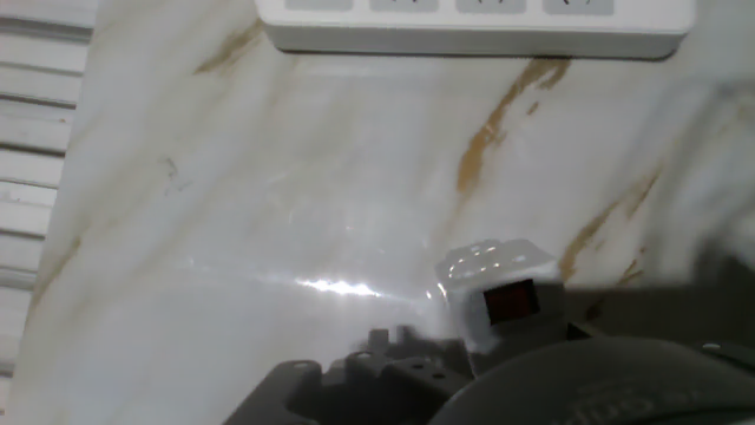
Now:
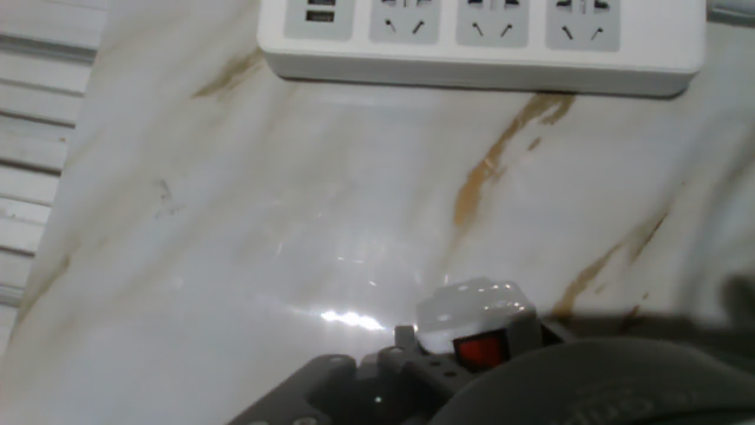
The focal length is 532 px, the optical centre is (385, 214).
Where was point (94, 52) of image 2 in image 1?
[91, 31]
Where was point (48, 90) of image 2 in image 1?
[46, 71]
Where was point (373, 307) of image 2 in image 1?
[380, 275]
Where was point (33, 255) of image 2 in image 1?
[43, 238]
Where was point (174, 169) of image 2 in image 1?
[178, 146]
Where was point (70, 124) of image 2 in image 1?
[70, 105]
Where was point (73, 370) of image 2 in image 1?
[91, 347]
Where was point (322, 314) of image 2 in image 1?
[331, 285]
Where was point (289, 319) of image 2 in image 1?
[302, 288]
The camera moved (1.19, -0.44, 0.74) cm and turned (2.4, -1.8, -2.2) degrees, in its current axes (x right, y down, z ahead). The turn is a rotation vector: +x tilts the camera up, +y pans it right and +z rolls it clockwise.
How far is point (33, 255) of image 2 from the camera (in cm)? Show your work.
Match in image 1: (43, 238)
Lens distortion: small
Corrected for the turn = (43, 238) rotated by (-2.4, 1.8, 2.2) degrees = (64, 247)
Shift in x = 64 − 33 = 31 px
Pixels from centre = 64 − 385 = -321 px
Depth = (focal length × move right − pixels from centre × move ahead) / shift = (532 × 1.19 − (-321) × 0.74) / 31 = (633.08 − (-237.54)) / 31 = 870.62 / 31 = 28.1 cm
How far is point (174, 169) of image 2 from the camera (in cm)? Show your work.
Match in image 1: (178, 146)
Lens distortion: small
Corrected for the turn = (178, 146) rotated by (-2.4, 1.8, 2.2) degrees = (200, 162)
Shift in x = 200 − 174 = 26 px
Pixels from centre = 200 − 385 = -185 px
Depth = (focal length × move right − pixels from centre × move ahead) / shift = (532 × 1.19 − (-185) × 0.74) / 26 = (633.08 − (-136.9)) / 26 = 769.98 / 26 = 29.6 cm
